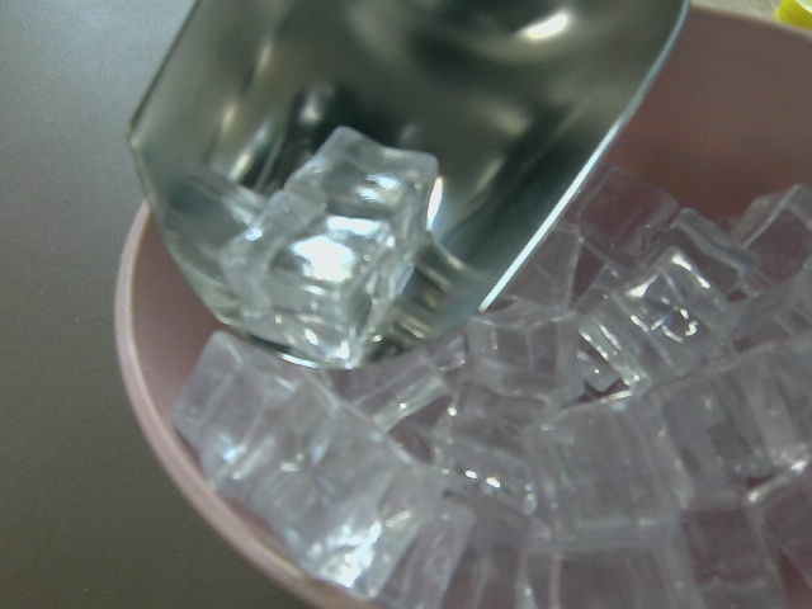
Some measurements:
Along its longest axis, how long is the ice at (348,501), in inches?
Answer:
Around 2.4 inches long.
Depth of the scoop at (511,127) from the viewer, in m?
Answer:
0.177 meters.
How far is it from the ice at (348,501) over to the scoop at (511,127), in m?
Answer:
approx 0.118 meters
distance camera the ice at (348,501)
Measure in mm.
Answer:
Roughly 121 millimeters from the viewpoint.
